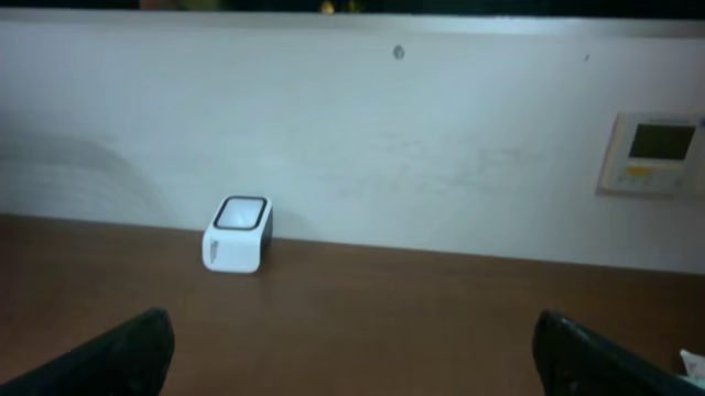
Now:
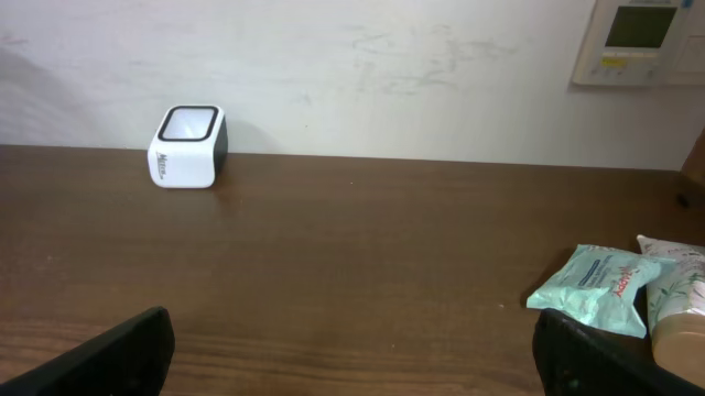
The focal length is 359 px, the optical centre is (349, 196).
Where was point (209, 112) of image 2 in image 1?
[259, 203]
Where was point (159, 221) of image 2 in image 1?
[208, 305]
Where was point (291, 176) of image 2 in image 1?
[329, 265]
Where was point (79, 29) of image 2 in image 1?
[160, 129]
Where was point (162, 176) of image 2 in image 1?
[213, 260]
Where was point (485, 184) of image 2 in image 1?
[516, 282]
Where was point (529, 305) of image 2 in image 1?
out of view
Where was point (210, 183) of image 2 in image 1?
[255, 269]
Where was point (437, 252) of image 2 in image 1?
[469, 356]
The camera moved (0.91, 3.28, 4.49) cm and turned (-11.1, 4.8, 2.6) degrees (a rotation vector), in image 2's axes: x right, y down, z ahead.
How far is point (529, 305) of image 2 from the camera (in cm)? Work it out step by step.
Match in image 1: out of view, so can't triangulate
Estimated depth ≈ 33.2 cm
